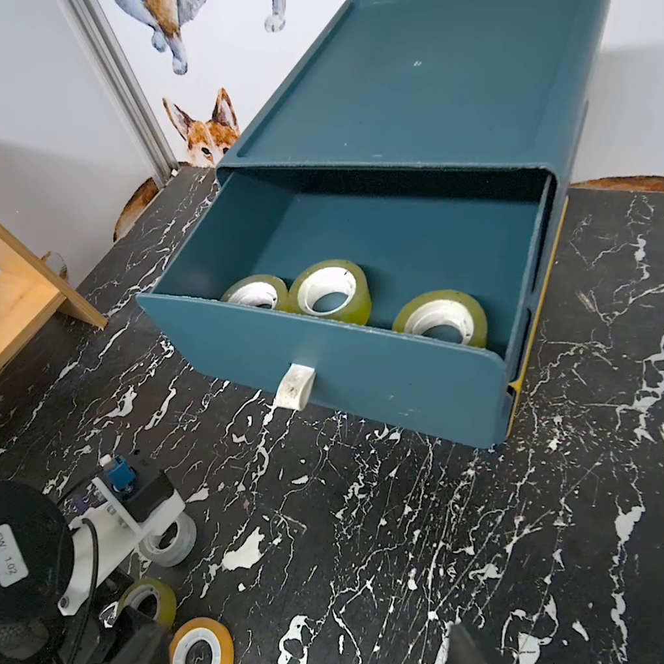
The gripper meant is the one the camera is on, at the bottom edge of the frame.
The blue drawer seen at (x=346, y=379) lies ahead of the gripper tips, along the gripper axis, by 13 centimetres.
